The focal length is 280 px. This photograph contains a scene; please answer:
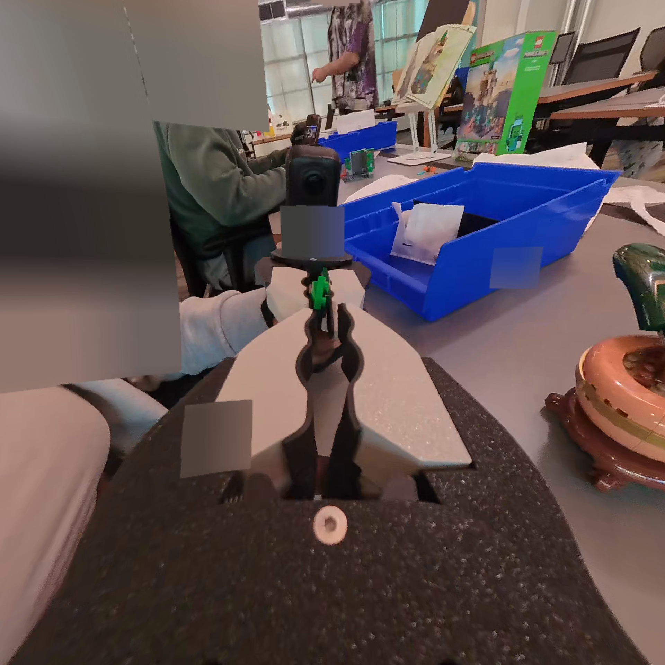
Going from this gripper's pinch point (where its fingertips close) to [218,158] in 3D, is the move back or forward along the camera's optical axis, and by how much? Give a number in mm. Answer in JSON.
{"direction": "forward", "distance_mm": 568}

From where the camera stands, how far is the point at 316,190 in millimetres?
234

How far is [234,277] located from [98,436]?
0.741m

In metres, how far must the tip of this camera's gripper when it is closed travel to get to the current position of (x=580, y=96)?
2.748

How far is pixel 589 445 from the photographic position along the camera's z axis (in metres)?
0.181

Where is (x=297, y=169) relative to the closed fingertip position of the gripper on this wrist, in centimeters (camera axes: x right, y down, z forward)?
(-2.6, -11.9, 7.8)

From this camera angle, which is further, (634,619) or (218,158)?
(218,158)

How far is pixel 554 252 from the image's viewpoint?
372 millimetres

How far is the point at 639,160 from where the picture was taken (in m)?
2.014

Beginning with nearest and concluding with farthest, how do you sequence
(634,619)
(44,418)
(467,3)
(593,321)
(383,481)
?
(383,481) < (634,619) < (44,418) < (593,321) < (467,3)

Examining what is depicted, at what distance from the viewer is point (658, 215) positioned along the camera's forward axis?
446mm

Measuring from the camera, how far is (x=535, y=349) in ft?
0.912

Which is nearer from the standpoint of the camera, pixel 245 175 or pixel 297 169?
pixel 297 169

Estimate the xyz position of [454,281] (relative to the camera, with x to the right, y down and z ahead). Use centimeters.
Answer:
(13.3, -5.5, 30.3)

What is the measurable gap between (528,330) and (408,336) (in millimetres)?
124

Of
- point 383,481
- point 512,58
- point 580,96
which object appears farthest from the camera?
point 580,96

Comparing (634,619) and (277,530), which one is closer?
(277,530)

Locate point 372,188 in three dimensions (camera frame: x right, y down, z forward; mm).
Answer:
(103, -370, 718)

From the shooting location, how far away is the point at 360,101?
8.123ft

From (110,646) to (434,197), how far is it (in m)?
0.555

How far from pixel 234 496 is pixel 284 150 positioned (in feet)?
3.655

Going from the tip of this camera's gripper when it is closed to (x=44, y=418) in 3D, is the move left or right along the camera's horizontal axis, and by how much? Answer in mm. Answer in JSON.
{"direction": "left", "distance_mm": 218}

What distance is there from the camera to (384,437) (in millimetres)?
68

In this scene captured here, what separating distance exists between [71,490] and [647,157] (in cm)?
334.6

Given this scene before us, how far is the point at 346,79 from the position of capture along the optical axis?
243.7 cm

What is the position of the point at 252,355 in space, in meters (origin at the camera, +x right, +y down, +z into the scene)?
(-0.027, 0.008, 0.094)

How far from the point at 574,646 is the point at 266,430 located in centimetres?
6.1
